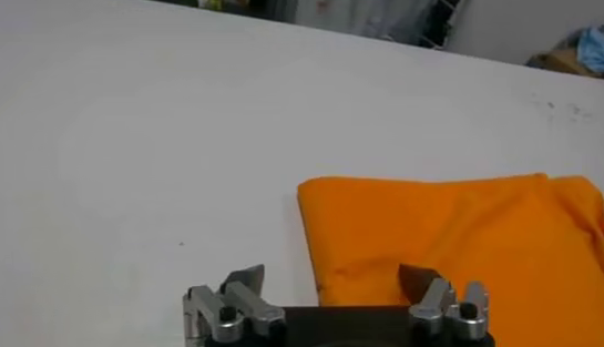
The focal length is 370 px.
Depth of the surface at (x=192, y=258) from the viewer? Tell me briefly.

Roughly 229 millimeters from the viewpoint.

From where this photo was taken, how far away is the surface at (x=174, y=193)? Tell me briefly.

The depth is 267 millimeters.

does the surface at (x=140, y=186) sit further than 370 millimeters away from the lens
(Y/N)

N

Work out how far the surface at (x=560, y=98) is from the camera's viewpoint. Tell me briefly.

Close to 604 millimeters.

Say the depth of the surface at (x=381, y=105). Tell me briefly.

About 437 millimeters.

Distance from camera to the surface at (x=423, y=205): does it exceed 120 millimeters? (Y/N)

Y

Can you tell how far the surface at (x=45, y=328) is from the camera? Tell me briefly.

182 millimeters.

The surface at (x=140, y=186) from the surface at (x=423, y=205), distance? Tell me briefly.

220 millimeters or so.

